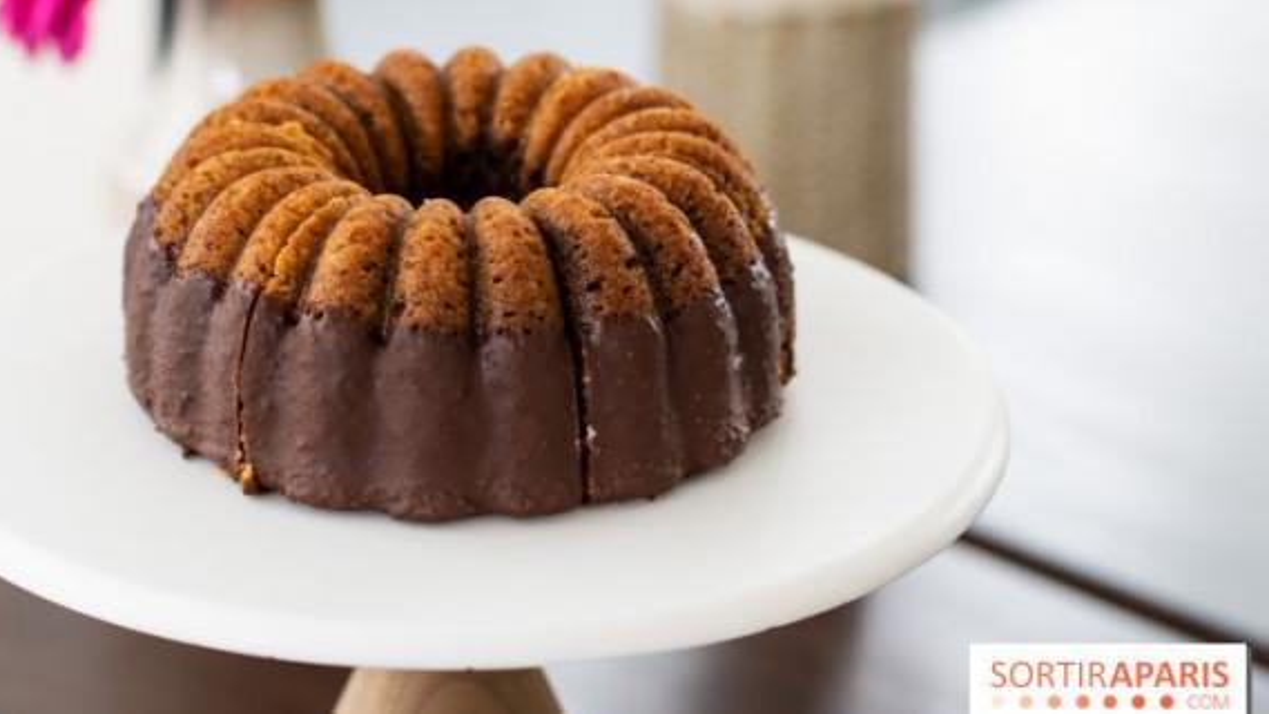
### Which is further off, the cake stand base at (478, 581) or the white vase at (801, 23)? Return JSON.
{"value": "white vase"}

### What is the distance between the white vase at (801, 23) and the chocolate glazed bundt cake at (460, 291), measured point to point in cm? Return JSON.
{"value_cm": 46.3}

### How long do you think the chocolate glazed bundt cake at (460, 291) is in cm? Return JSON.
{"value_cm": 17.5}

